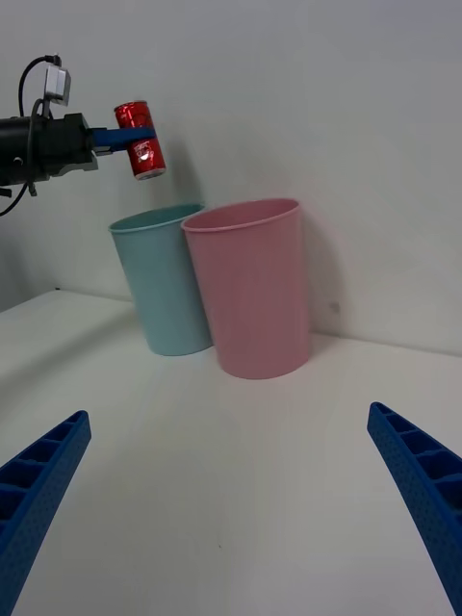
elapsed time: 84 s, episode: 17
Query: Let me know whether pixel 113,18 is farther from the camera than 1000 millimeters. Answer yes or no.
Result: No.
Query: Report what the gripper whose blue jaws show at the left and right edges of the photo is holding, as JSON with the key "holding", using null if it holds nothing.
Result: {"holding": null}
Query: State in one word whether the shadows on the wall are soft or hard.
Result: Soft
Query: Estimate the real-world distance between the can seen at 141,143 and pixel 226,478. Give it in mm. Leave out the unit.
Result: 435
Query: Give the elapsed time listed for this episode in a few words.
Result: 84 seconds
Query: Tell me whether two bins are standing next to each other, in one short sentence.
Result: Yes, two bins are standing next to each other.
